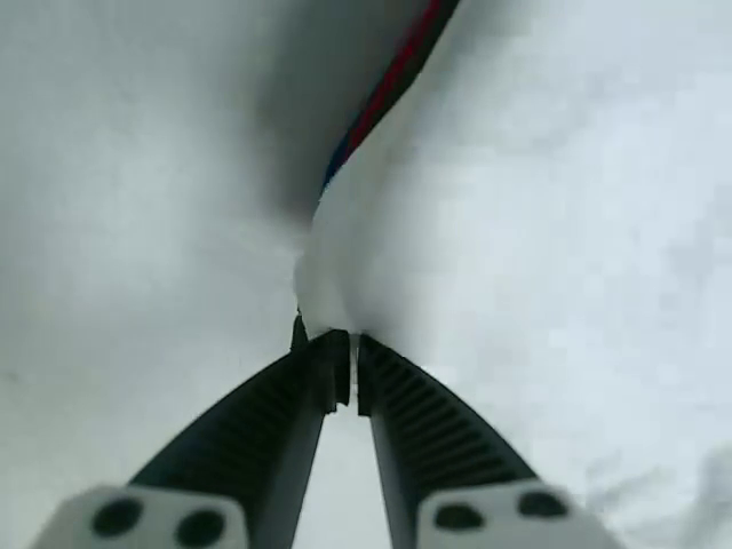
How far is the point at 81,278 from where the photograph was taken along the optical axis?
0.190 m

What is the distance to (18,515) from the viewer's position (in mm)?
230

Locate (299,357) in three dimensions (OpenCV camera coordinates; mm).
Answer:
(-14, 21, 121)

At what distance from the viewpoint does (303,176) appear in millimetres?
178

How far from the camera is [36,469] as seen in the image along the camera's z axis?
0.221 meters

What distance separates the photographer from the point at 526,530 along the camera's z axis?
7.2 centimetres

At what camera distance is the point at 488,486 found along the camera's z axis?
83 millimetres

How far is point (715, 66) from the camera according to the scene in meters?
0.154

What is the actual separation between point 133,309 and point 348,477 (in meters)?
0.114

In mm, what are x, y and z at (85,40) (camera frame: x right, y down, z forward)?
(-85, -70, 161)

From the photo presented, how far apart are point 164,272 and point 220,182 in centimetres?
4.1

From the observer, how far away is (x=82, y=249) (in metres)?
0.186

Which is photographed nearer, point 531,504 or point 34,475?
point 531,504

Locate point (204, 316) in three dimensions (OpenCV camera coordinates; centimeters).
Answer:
(-5.9, 1.8, 19.6)

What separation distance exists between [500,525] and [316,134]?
13.2 centimetres

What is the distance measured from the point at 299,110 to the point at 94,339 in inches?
4.60

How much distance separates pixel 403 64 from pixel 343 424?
5.55 inches

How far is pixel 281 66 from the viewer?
0.541 ft

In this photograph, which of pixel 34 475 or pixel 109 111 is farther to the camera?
pixel 34 475

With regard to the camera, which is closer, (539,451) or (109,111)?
(109,111)

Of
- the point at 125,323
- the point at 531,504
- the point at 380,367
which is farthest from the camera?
the point at 125,323

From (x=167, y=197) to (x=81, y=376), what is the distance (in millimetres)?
83

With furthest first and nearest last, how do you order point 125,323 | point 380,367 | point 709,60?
point 125,323 → point 709,60 → point 380,367
